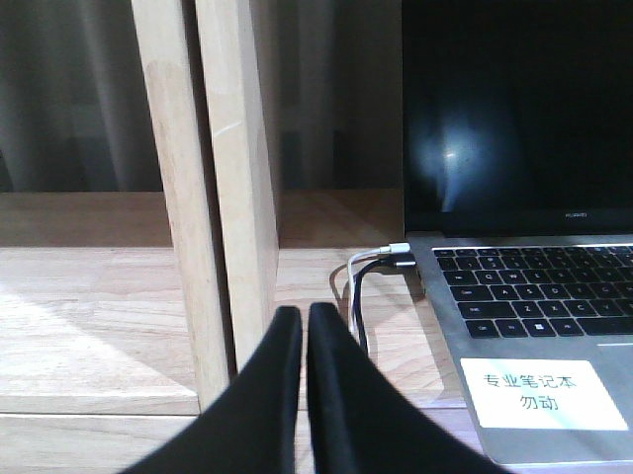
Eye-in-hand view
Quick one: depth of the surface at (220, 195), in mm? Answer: 242 mm.
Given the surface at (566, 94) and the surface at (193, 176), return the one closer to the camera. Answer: The surface at (193, 176).
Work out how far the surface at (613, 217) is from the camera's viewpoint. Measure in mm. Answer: 444 mm.
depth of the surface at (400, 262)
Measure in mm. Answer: 405 mm.
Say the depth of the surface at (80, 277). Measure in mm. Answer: 416 mm.
